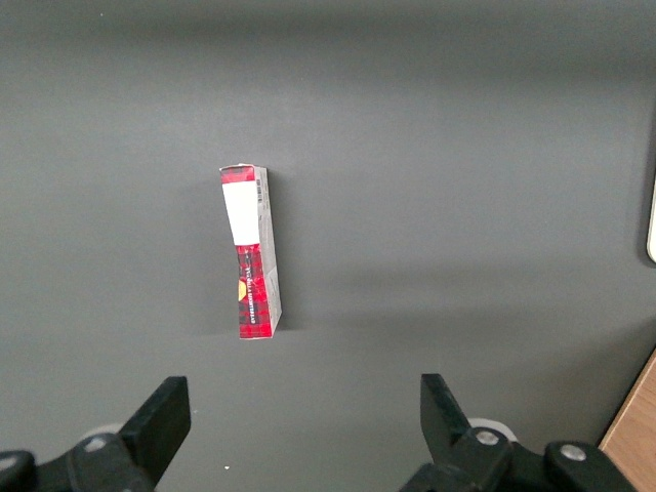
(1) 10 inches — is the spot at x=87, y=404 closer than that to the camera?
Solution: no
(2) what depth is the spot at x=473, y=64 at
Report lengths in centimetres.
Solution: It's about 48.4 centimetres away.
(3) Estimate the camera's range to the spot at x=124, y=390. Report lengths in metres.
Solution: It's about 0.574 metres away.
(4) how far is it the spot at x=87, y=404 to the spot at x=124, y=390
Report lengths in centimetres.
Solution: Around 6.1 centimetres, point to point.
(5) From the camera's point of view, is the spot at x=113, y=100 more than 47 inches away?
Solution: no
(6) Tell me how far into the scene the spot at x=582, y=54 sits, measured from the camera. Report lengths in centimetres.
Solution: The spot at x=582, y=54 sits about 48.4 centimetres away.
